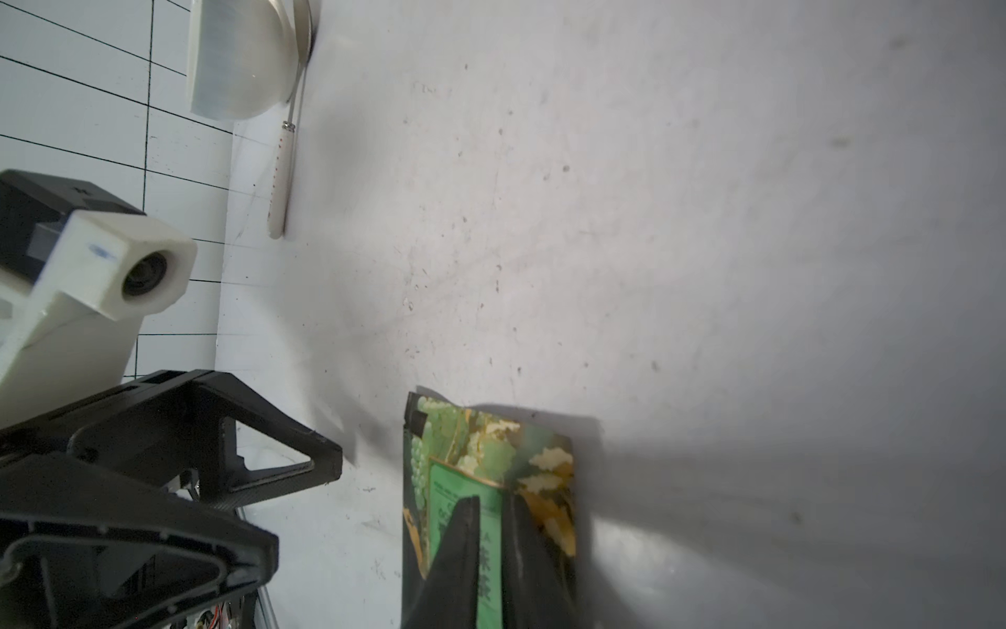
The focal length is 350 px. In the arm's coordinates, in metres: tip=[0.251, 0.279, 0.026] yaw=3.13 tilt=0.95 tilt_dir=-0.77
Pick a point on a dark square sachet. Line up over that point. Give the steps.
Dark square sachet: at (491, 452)
Going straight down, the gripper lands at: (508, 508)
Error right in the image ≈ -0.007 m
Error up in the image ≈ 0.014 m
Image right, in the arm's axes = (cos(yaw), sin(yaw)) = (cos(3.13), sin(3.13)) = (-1.000, 0.012)
Image up, in the arm's axes = (-sin(yaw), cos(yaw)) = (-0.012, -1.000)
Move = error right * image right + error up * image up = -0.007 * (-1.000, 0.012) + 0.014 * (-0.012, -1.000) = (0.007, -0.014) m
New position = tip + move = (0.251, 0.279) + (0.007, -0.014) = (0.258, 0.265) m
Distance to move = sqrt(0.007^2 + (-0.014)^2) = 0.016 m
Already lined up (within 0.02 m)? 0.016 < 0.02, so yes
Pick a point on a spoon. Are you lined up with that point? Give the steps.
Spoon: at (281, 179)
Going straight down, the gripper lands at: (508, 508)
Error right in the image ≈ -0.240 m
Error up in the image ≈ 0.176 m
Image right, in the arm's axes = (cos(yaw), sin(yaw)) = (cos(3.13), sin(3.13)) = (-1.000, 0.012)
Image up, in the arm's axes = (-sin(yaw), cos(yaw)) = (-0.012, -1.000)
Move = error right * image right + error up * image up = -0.240 * (-1.000, 0.012) + 0.176 * (-0.012, -1.000) = (0.238, -0.179) m
New position = tip + move = (0.251, 0.279) + (0.238, -0.179) = (0.489, 0.100) m
Distance to move = sqrt(0.238^2 + (-0.179)^2) = 0.298 m
Lined up (within 0.02 m)? 0.298 >= 0.02, so no
